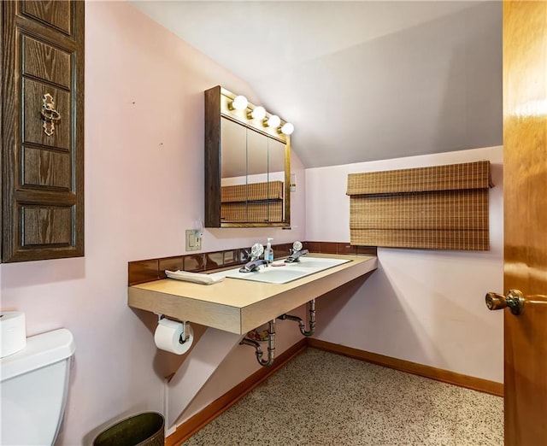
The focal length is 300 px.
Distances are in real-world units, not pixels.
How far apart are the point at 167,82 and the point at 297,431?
1984mm

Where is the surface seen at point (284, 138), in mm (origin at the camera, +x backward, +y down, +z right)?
(-2279, -645, 82)

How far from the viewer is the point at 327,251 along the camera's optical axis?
262 cm

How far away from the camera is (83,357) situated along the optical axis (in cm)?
118

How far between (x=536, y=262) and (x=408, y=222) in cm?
155

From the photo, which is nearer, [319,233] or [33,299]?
[33,299]

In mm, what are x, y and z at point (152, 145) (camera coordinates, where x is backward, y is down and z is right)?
(-1421, -370, -578)

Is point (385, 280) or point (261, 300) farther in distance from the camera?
point (385, 280)

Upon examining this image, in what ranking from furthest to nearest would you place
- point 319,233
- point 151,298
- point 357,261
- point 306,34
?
point 319,233
point 357,261
point 306,34
point 151,298

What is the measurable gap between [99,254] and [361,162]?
1976mm

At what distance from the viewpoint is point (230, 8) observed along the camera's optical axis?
4.50ft

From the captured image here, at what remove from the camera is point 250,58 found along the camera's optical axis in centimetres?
175

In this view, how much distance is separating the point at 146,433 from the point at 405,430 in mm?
1368

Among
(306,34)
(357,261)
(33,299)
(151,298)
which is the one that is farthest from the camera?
(357,261)

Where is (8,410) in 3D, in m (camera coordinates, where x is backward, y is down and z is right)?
(-0.85, 0.54, -0.76)

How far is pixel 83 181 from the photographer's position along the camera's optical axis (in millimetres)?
982

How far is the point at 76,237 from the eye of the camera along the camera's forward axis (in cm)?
96

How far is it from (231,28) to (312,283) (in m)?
1.34

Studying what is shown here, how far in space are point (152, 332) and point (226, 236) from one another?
2.22 feet

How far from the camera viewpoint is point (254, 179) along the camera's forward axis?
2025mm

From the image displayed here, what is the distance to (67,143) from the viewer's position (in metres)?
0.93

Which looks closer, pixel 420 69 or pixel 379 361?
pixel 420 69

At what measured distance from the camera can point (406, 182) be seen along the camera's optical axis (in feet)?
7.24
